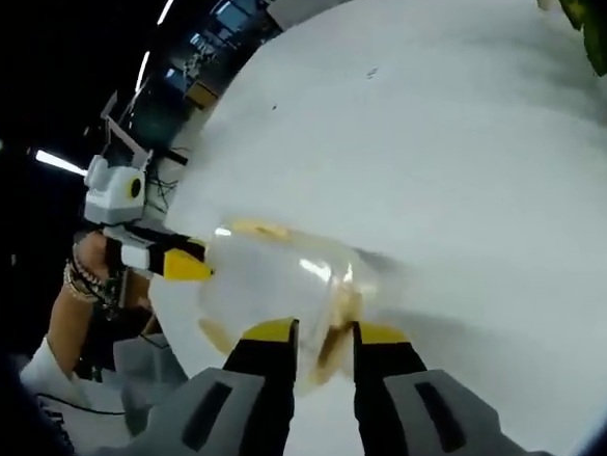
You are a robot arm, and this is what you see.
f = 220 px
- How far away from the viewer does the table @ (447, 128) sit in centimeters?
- I'd say 16.6cm.
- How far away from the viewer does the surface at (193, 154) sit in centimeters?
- I'd say 70.3cm.
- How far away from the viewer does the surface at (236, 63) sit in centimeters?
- I'd say 385.7cm.
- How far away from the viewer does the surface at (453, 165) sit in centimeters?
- I'd say 15.6cm.
